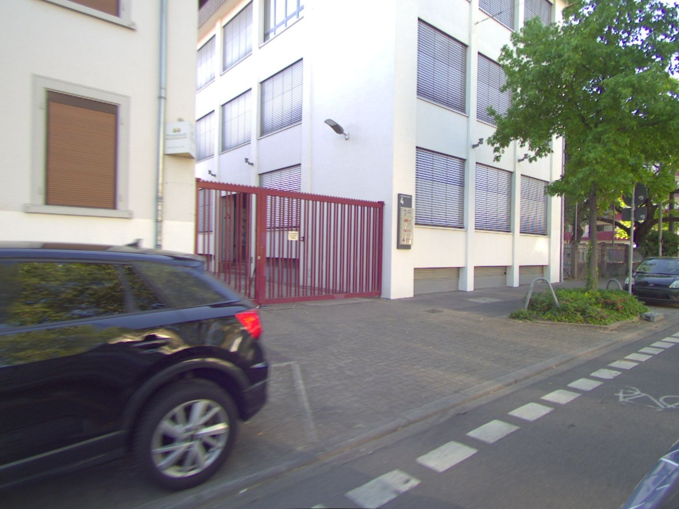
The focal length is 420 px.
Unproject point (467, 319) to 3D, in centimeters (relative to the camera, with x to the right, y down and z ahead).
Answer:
(269, 131, 889)

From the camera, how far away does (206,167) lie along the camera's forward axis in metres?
21.7

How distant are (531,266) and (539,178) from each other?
355 centimetres

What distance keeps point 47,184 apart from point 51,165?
0.30 metres

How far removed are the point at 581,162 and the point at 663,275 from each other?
173 inches

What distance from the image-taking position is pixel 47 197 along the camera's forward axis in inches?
262

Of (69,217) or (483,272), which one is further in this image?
(483,272)

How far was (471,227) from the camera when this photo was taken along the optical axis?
14.2m

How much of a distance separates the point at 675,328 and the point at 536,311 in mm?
2584

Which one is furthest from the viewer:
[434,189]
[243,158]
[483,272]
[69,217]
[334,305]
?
[243,158]

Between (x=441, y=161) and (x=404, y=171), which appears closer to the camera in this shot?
(x=404, y=171)

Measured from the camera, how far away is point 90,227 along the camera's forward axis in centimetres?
704

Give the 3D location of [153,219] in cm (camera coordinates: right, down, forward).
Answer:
(-339, -61, 768)

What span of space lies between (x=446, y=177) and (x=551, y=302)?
5341 mm

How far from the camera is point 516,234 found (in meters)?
16.2

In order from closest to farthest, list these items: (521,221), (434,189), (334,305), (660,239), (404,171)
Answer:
(334,305)
(404,171)
(434,189)
(521,221)
(660,239)

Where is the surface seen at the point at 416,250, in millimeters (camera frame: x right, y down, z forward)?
(2321, -125, 12548)

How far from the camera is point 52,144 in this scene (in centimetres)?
668

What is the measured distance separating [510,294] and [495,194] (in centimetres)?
400

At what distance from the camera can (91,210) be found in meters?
7.00

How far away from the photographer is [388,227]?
38.9ft

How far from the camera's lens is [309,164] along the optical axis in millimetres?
14663

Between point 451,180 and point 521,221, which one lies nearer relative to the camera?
point 451,180
